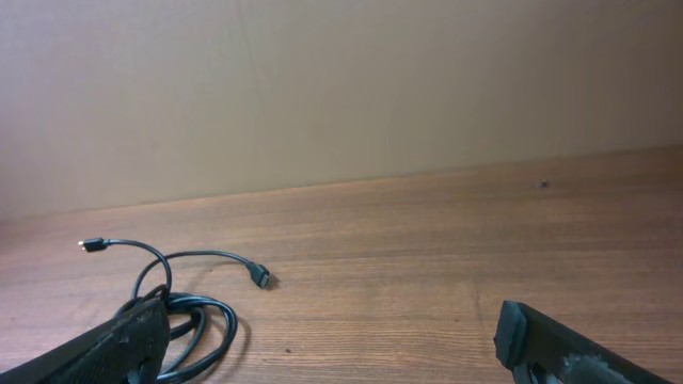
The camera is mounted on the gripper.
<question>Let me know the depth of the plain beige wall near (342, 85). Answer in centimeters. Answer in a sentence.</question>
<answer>I'd estimate 57.3 cm.</answer>
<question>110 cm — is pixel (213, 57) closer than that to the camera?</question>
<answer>Yes.</answer>
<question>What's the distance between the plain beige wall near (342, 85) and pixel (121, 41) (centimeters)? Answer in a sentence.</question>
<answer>I'd say 38.6 cm.</answer>
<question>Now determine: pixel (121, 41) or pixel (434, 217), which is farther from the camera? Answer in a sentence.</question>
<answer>I'd go with pixel (121, 41).</answer>
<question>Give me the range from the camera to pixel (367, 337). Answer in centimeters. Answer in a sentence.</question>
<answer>Pixel (367, 337) sits about 31.9 cm away.</answer>
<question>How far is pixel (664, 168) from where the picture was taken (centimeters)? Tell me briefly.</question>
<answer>Approximately 48.9 cm.</answer>
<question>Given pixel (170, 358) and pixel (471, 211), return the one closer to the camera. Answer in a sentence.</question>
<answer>I'd say pixel (170, 358).</answer>
